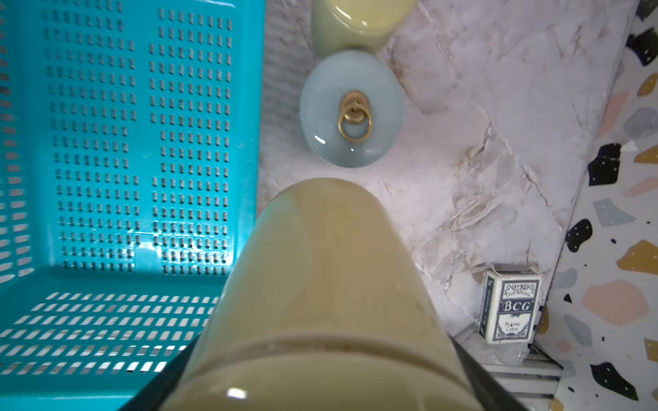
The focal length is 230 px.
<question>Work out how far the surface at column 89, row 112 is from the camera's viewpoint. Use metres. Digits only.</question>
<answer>0.227</answer>
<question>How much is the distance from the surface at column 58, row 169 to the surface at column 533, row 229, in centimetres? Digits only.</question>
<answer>55.6</answer>
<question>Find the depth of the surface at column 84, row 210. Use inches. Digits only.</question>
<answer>9.5</answer>
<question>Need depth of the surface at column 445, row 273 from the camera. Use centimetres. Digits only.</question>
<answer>30.3</answer>
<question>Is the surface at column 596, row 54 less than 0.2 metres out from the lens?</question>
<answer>no</answer>
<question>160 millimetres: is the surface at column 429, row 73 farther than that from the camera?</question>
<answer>yes</answer>
